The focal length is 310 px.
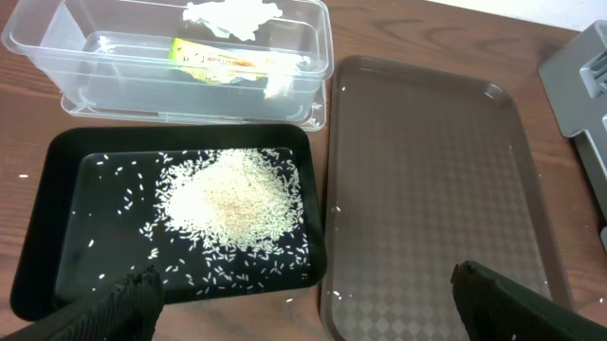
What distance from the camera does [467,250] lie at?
14.82 inches

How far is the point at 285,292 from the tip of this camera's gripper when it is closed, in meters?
0.247

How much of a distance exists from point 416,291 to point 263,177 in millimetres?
219

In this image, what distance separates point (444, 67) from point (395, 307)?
1.293 ft

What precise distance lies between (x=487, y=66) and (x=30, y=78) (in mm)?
683

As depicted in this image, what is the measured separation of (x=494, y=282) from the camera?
0.077 meters

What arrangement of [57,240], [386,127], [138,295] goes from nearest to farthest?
[138,295] → [57,240] → [386,127]

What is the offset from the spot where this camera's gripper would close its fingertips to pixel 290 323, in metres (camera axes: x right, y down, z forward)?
(-0.014, 0.121, 0.215)

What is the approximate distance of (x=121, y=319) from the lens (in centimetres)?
7.6

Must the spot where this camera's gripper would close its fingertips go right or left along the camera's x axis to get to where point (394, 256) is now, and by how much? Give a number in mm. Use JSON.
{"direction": "right", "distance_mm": 103}

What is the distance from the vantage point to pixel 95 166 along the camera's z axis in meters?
0.344

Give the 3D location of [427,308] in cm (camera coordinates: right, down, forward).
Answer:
(13.4, 15.2, 33.8)

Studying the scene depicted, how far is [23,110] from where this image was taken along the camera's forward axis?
36.1 cm

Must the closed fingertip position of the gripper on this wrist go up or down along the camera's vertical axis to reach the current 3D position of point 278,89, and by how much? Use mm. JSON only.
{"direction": "up", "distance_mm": 127}

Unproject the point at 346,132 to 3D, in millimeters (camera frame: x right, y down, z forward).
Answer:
(56, -53, 423)

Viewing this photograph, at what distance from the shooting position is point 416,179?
409 millimetres

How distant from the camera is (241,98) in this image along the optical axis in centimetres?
36.8

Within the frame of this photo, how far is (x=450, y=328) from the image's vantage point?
33.3 centimetres

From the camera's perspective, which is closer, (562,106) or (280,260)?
(280,260)

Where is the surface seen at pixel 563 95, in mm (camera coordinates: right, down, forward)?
(421, -124, 497)

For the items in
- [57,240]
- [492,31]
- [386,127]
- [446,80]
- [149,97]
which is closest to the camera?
[57,240]

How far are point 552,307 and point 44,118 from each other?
0.478 metres

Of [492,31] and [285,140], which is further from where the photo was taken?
[492,31]

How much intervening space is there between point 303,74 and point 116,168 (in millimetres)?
236

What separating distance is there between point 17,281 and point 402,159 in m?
0.422

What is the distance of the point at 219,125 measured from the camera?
1.157 ft

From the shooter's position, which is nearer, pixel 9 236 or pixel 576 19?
pixel 9 236
